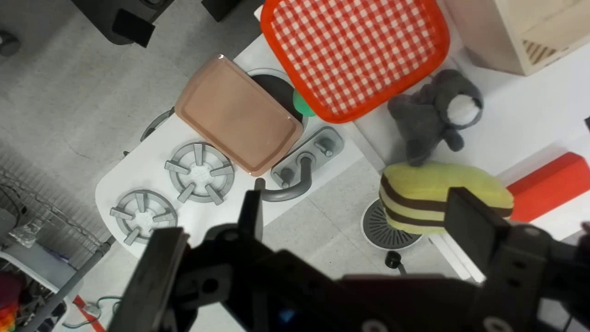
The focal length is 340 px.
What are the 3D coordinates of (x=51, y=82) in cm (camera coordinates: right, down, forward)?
(-78.4, -27.1, 109.5)

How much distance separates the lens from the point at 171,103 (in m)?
1.099

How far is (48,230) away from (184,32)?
0.852 m

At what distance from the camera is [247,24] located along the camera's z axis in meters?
1.004

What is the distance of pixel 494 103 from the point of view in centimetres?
25.2

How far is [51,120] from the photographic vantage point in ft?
3.742

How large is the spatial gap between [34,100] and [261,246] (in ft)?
4.399

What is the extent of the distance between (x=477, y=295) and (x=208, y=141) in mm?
620

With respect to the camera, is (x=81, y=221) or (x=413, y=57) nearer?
(x=413, y=57)

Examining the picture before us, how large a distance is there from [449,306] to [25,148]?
57.68 inches

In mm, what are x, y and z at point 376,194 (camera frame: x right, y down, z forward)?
(287, 99, 1184)

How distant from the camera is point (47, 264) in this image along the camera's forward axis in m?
1.094

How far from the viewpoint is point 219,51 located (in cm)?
103.4

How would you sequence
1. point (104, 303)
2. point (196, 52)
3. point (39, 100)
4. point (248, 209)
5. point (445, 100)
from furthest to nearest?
1. point (104, 303)
2. point (39, 100)
3. point (196, 52)
4. point (445, 100)
5. point (248, 209)

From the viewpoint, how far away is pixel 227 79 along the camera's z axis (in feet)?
2.036

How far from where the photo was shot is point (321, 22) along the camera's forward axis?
230 millimetres

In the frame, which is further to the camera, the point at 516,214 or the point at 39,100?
the point at 39,100
